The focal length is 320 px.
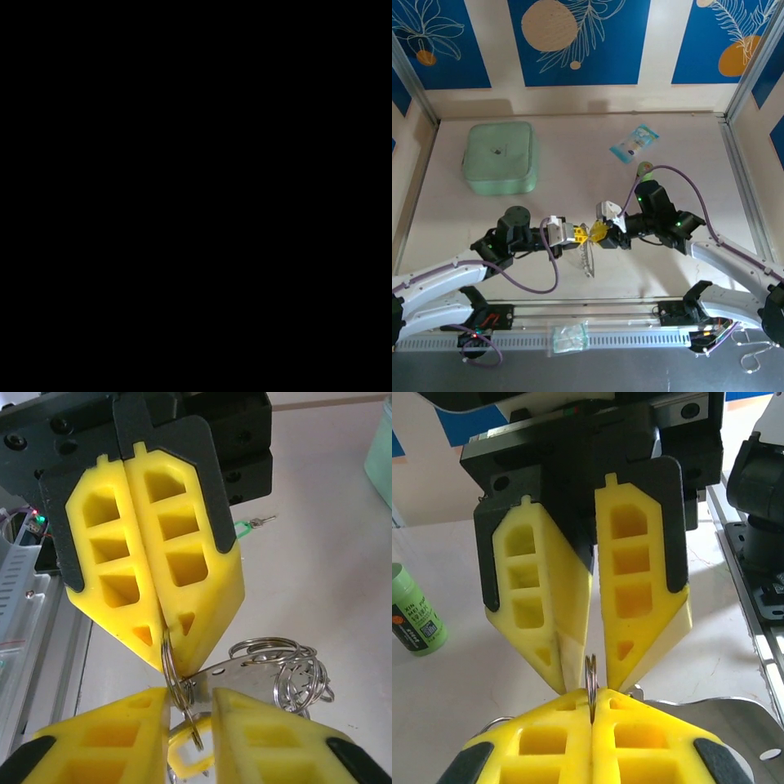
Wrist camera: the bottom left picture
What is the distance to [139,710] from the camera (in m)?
0.075

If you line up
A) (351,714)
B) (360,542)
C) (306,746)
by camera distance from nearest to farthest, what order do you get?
(306,746) → (351,714) → (360,542)

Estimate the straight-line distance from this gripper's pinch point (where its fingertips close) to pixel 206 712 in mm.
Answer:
24

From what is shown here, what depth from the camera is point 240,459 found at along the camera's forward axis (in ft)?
0.440

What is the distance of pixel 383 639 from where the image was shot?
0.973 feet

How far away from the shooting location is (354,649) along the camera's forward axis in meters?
0.293

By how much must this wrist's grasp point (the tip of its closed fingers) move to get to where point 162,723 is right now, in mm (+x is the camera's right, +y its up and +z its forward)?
(-7, 2, -19)

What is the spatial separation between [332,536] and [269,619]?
0.143 meters

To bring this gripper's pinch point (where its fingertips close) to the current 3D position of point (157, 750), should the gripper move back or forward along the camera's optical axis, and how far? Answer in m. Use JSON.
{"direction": "back", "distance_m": 0.028}

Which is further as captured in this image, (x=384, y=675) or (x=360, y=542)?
(x=360, y=542)

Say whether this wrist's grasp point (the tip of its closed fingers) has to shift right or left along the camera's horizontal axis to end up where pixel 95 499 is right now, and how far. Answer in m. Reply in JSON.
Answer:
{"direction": "left", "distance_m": 0.028}

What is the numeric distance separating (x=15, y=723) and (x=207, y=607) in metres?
0.268

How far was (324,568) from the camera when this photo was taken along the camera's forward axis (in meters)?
0.354

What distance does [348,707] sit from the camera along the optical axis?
262mm

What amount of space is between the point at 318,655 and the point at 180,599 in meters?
0.242

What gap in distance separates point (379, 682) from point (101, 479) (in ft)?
0.919

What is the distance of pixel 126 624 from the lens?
0.290ft

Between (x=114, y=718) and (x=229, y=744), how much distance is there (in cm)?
2.7

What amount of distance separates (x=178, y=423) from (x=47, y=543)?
0.359m

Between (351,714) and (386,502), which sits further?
(386,502)

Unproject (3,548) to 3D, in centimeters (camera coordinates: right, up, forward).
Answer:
(-25.3, 5.2, 41.2)

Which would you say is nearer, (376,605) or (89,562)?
(89,562)

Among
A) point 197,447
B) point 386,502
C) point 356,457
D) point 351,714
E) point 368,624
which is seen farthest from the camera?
point 356,457

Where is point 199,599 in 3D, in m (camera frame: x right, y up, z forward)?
(0.001, -0.003, 0.087)

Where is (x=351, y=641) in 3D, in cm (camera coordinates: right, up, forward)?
(14.3, -4.9, 29.8)

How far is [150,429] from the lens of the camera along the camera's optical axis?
93 millimetres

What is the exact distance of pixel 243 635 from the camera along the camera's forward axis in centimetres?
31.1
